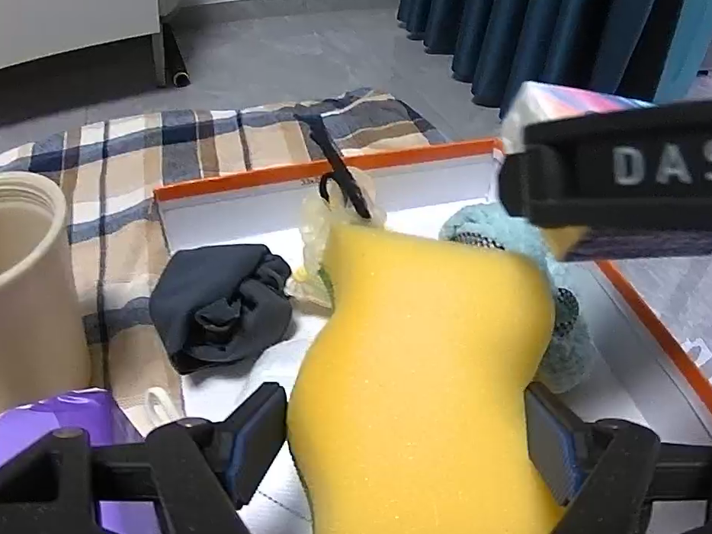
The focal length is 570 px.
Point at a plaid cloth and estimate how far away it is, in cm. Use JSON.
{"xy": [157, 146], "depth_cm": 41.3}
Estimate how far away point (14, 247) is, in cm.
23.6
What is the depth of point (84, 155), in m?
0.40
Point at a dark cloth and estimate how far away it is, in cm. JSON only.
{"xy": [220, 308], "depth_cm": 25.4}
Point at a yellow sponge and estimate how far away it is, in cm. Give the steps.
Position in the image: (406, 400)
Edge pixels: (295, 384), (523, 408)
Span in the image = sqrt((523 - 295)^2 + (408 - 384)^2) = 229 px
True span ≈ 5.5 cm
Distance from the camera = focal length * true span / span in the image = 570 * 5.5 / 229 = 13.7 cm
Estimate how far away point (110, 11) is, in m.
0.97
